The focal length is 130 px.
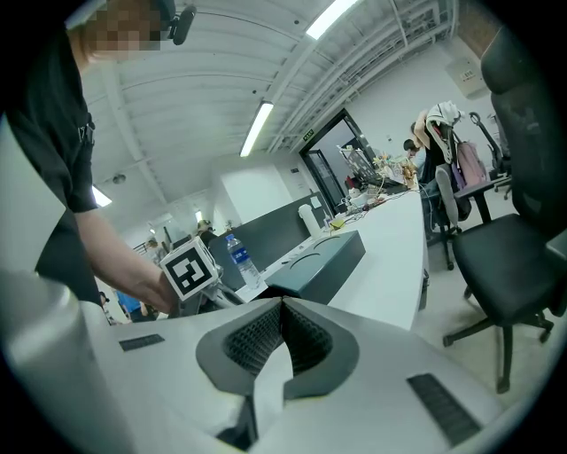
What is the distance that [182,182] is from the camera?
2.59m

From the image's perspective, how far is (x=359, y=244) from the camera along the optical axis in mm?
332

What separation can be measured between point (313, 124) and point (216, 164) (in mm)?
2594

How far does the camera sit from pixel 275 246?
688 mm

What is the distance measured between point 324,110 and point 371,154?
5.234ft

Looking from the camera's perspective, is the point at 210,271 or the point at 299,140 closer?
the point at 210,271

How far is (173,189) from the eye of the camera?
258.5 centimetres

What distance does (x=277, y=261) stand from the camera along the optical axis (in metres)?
0.68

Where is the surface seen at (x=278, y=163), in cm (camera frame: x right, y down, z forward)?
(-13.3, -176.7, 349.1)

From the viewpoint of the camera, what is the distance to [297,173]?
3.81m

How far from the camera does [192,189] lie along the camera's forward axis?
3.08 meters

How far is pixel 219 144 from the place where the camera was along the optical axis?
2.26m

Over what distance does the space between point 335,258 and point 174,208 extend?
14.350 feet

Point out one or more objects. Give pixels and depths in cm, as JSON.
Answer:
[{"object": "container", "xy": [323, 258], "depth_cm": 29.1}]

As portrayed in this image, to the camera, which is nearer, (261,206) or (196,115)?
(196,115)

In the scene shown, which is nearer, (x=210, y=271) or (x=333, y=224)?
(x=210, y=271)

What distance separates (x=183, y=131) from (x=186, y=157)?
61.3 cm

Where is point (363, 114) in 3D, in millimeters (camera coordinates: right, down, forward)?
(1938, -2722, 2368)
